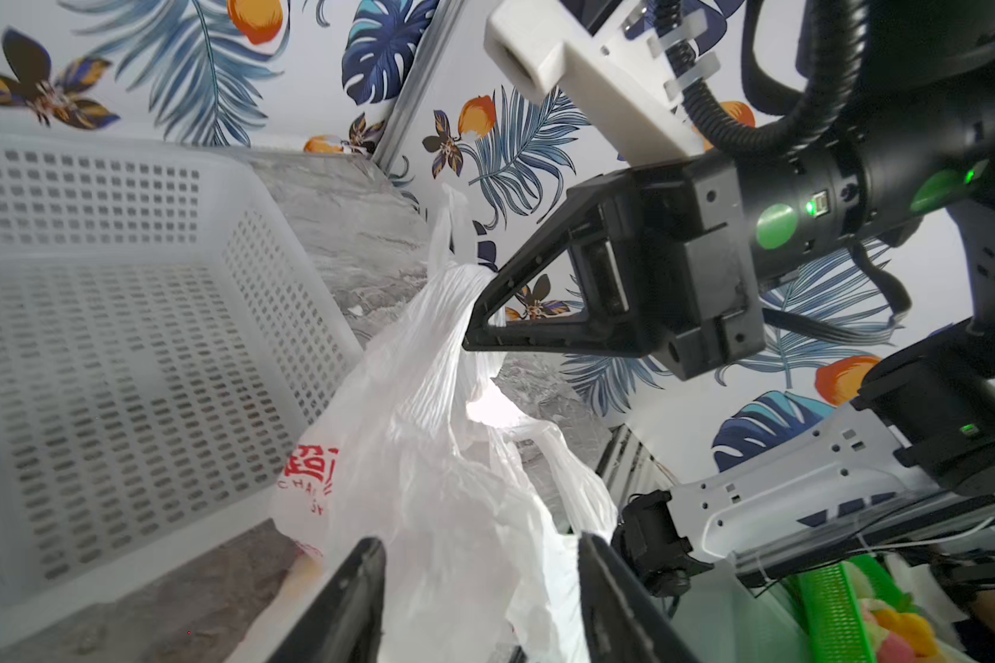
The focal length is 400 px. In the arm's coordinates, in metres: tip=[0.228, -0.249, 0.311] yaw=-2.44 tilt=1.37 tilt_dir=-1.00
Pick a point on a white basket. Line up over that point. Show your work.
White basket: at (140, 343)
Where the gripper would land: below the image
Gap right in the image ≈ -0.186 m
Gap up in the image ≈ 0.232 m
Image right, in the arm's axes = (cos(yaw), sin(yaw)) = (cos(-2.44), sin(-2.44)) = (-0.764, -0.645)
Image up, in the arm's axes = (-sin(yaw), cos(yaw)) = (0.645, -0.764)
Move = gap right * image right + gap up * image up = -0.186 * (-0.764, -0.645) + 0.232 * (0.645, -0.764) = (0.292, -0.057) m
Goal = tip + move = (0.228, -0.249) + (0.292, -0.057) = (0.520, -0.306) m
Length of the move = sqrt(0.292^2 + (-0.057)^2) = 0.298 m
Lined up before the move (within 0.02 m)? 0.298 >= 0.02, so no
